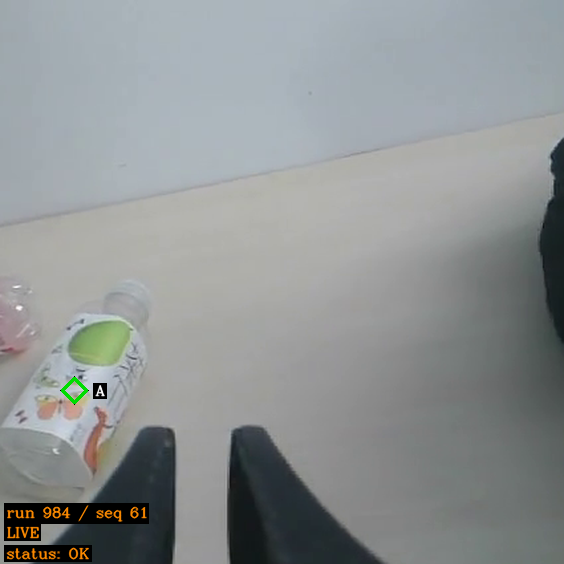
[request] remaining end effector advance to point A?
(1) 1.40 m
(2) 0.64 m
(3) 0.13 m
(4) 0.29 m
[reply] 4
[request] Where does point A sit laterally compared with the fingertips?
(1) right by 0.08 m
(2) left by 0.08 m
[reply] 2
